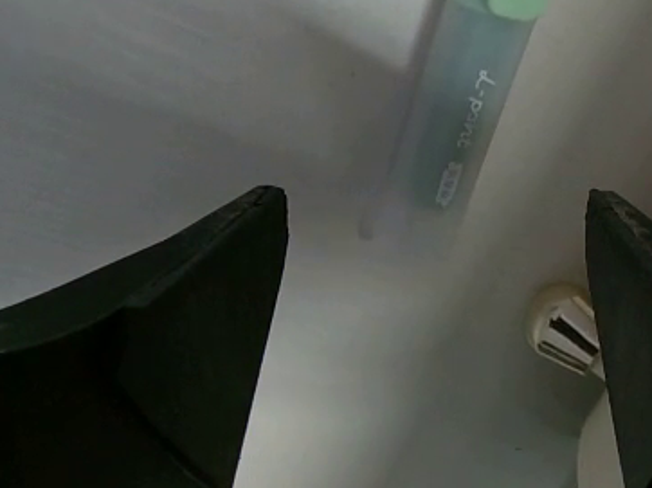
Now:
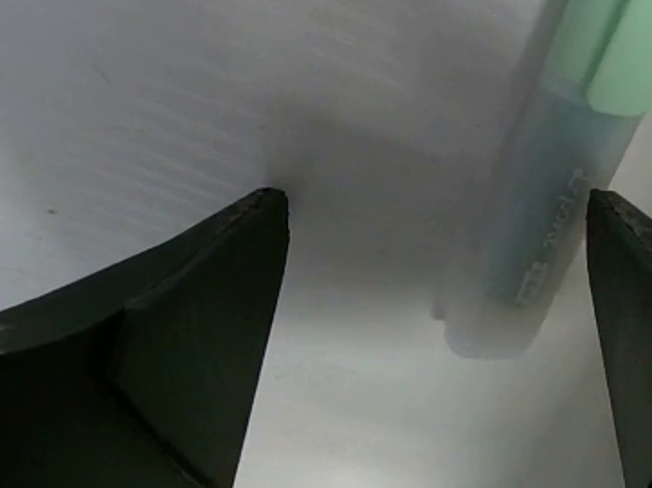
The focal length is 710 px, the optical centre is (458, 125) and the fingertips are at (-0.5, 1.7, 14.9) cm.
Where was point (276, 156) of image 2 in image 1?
[217, 67]
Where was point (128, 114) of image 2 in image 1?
[73, 23]
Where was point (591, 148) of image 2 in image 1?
[494, 51]
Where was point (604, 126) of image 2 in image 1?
[504, 31]
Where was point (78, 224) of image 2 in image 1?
[10, 139]
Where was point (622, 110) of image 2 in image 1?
[519, 15]
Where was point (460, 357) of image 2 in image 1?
[387, 267]
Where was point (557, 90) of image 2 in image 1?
[463, 0]
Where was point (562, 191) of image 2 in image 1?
[471, 93]
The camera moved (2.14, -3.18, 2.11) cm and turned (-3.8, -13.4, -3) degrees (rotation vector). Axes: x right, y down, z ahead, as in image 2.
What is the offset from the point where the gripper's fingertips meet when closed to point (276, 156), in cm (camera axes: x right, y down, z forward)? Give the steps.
Match in image 1: (217, 67)
Lens distortion: small
Without the rotation = (217, 67) rotated by (3.8, 13.4, 3) degrees = (395, 15)
Parallax in y = 15 - 156 = -141 px
Pixels from centre = 15 - 125 = -110 px
Depth = (focal length * move down - pixels from centre * move ahead) / parallax = (710 * (-3.18) - (-110) * 2.11) / (-141) = (-2257.8 - (-232.1)) / (-141) = -2025.7 / (-141) = 14.4 cm
Right of the camera = (x - centre x) * depth / focal length = (276 - 458) * 14.4 / 710 = -3.7 cm
Down from the camera = (y - centre y) * depth / focal length = (156 - 125) * 14.4 / 710 = 0.6 cm
From the fingertips = (right, down, depth) - fingertips = (-3.7, 0.6, 14.4) - (-0.5, 1.7, 14.9) = (-3.2, -1.1, -0.5) cm
Between the fingers? maybe
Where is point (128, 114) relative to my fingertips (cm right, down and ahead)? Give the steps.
Match in image 1: (73, 23)
Lens distortion: small
Without the rotation = (73, 23) rotated by (3.8, 13.4, 3) degrees = (270, -29)
Parallax in y = -29 - 114 = -143 px
Pixels from centre = -29 - 125 = -154 px
Depth = (focal length * move down - pixels from centre * move ahead) / parallax = (710 * (-3.18) - (-154) * 2.11) / (-143) = (-2257.8 - (-324.94)) / (-143) = -1932.86 / (-143) = 13.5 cm
Right of the camera = (x - centre x) * depth / focal length = (128 - 458) * 13.5 / 710 = -6.3 cm
Down from the camera = (y - centre y) * depth / focal length = (114 - 125) * 13.5 / 710 = -0.2 cm
From the fingertips = (right, down, depth) - fingertips = (-6.3, -0.2, 13.5) - (-0.5, 1.7, 14.9) = (-5.8, -1.9, -1.4) cm
Between the fingers? no
